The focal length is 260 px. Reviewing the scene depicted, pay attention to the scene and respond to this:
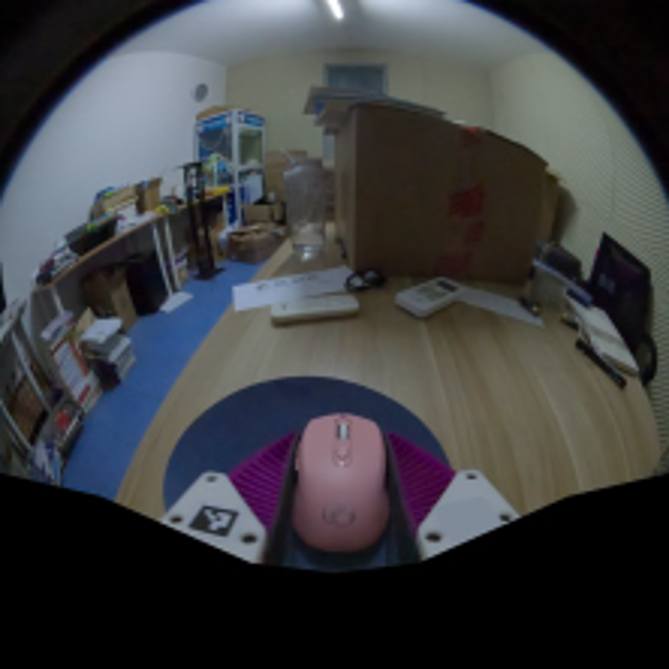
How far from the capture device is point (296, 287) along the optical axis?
17.17 inches

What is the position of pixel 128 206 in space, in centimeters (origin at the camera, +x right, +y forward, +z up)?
(-177.0, 149.3, 109.5)

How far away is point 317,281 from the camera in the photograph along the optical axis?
45.3 cm

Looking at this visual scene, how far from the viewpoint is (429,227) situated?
41.4 cm

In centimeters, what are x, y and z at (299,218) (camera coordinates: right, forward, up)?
(-7.1, 50.4, 23.9)

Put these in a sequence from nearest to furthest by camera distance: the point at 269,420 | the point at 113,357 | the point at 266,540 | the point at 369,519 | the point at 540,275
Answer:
the point at 266,540 → the point at 369,519 → the point at 269,420 → the point at 540,275 → the point at 113,357

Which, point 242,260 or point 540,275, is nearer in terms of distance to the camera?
point 540,275

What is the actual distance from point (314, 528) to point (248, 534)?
6.7 centimetres

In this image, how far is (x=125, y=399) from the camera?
1062 mm

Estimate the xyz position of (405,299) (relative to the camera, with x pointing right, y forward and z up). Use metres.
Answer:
(0.102, 0.368, 0.050)

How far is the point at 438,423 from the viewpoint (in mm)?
217

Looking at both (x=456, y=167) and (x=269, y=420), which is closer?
(x=269, y=420)

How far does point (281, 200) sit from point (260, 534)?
343.4 cm

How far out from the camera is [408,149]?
1.092 ft

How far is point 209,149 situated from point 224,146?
0.23 metres

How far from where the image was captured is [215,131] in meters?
2.27

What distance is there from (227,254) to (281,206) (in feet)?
2.98

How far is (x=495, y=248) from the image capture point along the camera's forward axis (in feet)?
1.42

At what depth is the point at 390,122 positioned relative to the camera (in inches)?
12.03

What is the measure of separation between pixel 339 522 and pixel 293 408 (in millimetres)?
124

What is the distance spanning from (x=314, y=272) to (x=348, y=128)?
11.51 inches

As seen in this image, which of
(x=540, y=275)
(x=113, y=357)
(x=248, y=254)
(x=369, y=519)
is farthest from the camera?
(x=248, y=254)

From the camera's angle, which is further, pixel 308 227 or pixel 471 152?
pixel 308 227
